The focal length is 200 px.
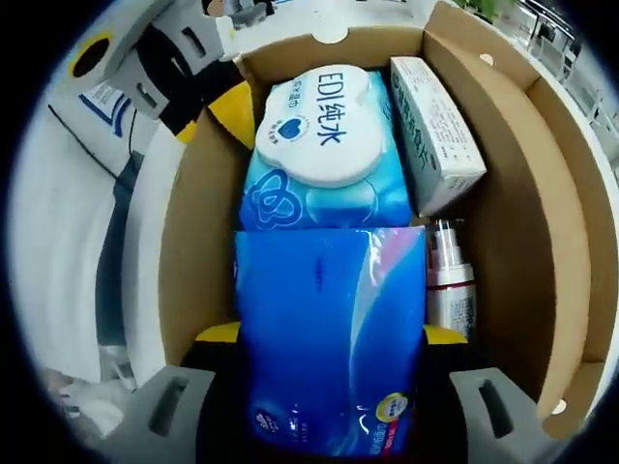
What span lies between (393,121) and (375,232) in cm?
9.4

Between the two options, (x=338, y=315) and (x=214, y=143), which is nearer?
(x=338, y=315)

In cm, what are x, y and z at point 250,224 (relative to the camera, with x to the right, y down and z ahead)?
(-4.1, -0.6, 10.9)

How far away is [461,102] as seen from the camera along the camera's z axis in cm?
8.1

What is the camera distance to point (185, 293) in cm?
7.9

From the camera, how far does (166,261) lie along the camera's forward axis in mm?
71

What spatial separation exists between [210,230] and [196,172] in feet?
0.109

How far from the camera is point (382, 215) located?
9.5cm

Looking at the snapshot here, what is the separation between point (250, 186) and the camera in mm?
111

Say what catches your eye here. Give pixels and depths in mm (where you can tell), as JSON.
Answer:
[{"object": "white carton", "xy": [435, 121], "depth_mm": 85}, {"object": "open cardboard shoe box", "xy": [503, 213]}, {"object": "small bottle", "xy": [450, 285], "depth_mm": 97}, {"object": "soft blue plastic pack", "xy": [329, 338], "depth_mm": 76}]

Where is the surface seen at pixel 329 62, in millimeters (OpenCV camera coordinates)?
(4, -141, 121)

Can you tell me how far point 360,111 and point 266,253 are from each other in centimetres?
9.2

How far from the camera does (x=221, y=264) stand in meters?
0.107

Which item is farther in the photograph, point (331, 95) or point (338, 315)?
point (331, 95)

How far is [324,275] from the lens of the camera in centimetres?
8.3

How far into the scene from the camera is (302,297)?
0.272ft
